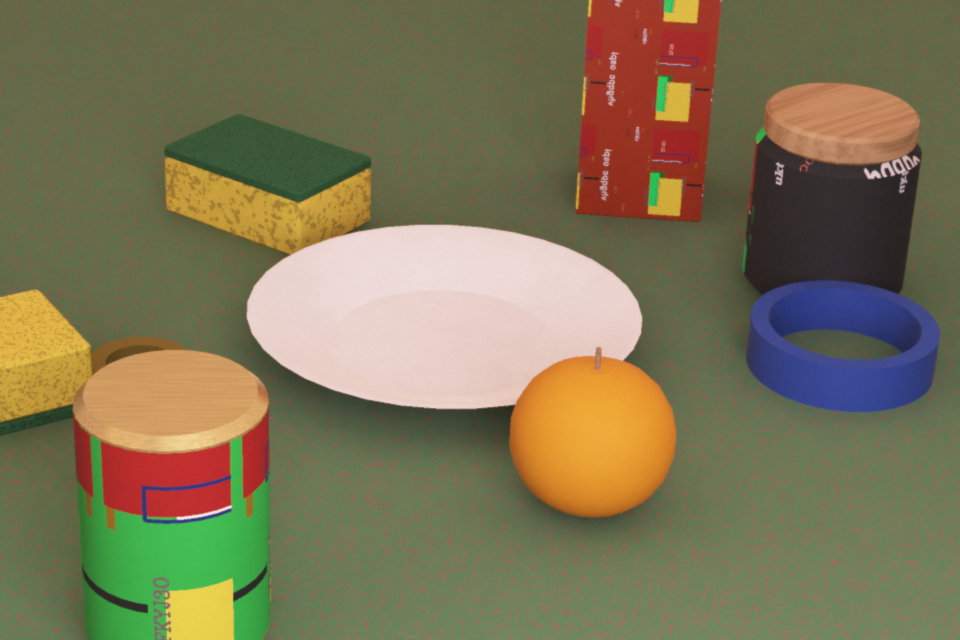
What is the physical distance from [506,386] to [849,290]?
194mm

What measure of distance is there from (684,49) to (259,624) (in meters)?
0.471

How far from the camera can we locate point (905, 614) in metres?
0.907

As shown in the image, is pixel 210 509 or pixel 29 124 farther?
pixel 29 124

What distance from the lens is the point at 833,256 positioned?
1.122 meters

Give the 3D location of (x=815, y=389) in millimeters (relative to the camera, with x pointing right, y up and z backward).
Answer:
(162, -34, -1054)

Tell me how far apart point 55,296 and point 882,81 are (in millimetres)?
600

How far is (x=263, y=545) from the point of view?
84.9cm

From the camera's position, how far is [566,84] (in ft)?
4.664

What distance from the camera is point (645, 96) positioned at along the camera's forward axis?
1.208 metres

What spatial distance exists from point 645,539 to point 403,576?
0.110 m

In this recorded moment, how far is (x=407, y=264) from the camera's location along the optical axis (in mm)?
1154

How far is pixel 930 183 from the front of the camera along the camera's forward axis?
4.272ft

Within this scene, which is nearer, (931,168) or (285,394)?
(285,394)

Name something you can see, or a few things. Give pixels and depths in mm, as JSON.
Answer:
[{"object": "jar", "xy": [832, 188], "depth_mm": 1105}]

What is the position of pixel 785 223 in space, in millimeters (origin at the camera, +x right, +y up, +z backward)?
(158, 50, -1126)

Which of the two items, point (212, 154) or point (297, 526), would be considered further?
point (212, 154)

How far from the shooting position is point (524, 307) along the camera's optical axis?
1.131m
